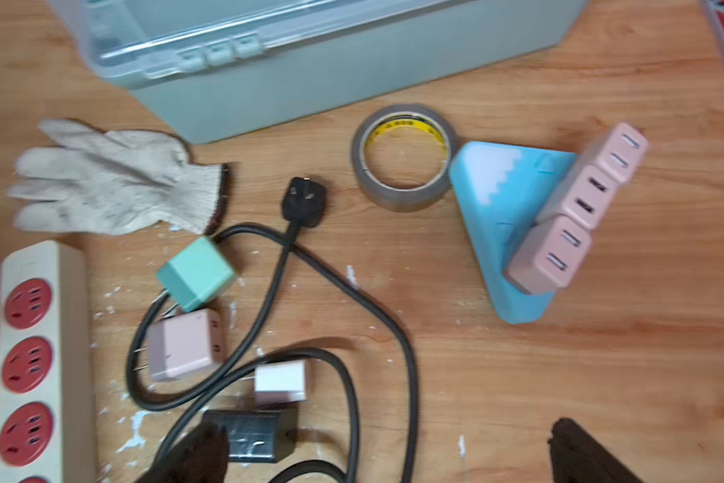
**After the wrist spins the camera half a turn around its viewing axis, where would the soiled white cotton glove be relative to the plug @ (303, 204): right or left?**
Right.

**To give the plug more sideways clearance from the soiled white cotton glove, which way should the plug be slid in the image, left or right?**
Right.

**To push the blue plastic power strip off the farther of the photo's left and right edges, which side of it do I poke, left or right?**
Right.

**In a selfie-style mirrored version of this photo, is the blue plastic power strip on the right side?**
No.

